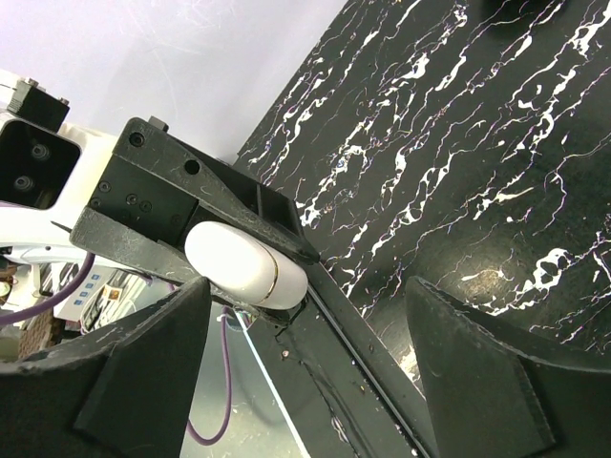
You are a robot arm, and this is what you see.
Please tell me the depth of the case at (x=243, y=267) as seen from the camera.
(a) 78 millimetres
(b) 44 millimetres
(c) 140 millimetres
c

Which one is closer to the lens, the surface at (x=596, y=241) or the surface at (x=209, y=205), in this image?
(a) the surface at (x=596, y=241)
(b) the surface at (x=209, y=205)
b

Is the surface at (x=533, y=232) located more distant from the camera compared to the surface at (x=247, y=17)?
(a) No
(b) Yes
a

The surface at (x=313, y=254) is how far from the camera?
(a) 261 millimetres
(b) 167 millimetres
b

